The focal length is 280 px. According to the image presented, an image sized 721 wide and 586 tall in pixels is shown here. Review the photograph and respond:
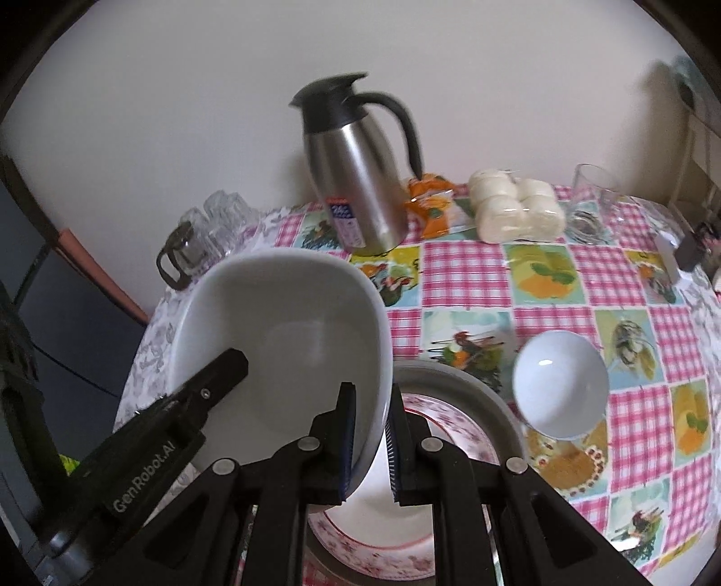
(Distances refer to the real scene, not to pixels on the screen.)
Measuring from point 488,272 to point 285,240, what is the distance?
383 millimetres

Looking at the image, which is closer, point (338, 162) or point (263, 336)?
point (263, 336)

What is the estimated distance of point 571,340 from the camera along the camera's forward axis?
23.5 cm

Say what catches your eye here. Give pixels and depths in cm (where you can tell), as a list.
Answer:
- glass pot [180,257]
- big white bowl [280,325]: 16.0 cm
- flowered plate [382,541]
- desk [459,271]: 37.4 cm
- steel jug [356,180]: 33.2 cm
- grey basin [472,388]: 23.2 cm

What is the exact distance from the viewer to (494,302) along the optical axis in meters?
0.337

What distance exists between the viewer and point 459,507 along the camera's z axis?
51 mm

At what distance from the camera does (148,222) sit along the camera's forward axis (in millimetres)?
671

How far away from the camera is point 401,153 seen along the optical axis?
467mm

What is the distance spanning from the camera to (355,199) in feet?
1.151

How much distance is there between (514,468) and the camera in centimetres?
6.1

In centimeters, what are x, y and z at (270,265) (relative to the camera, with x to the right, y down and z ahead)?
(-4.6, -2.5, 12.6)

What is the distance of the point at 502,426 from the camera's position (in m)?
0.208

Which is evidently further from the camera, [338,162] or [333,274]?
[338,162]

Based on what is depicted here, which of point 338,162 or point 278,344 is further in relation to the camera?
point 338,162

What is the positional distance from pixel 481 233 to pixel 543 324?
160 millimetres

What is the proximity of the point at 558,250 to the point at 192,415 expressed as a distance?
475mm

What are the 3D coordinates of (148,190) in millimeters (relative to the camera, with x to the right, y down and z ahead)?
(-642, -377, 563)

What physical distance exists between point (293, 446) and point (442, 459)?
0.147ft
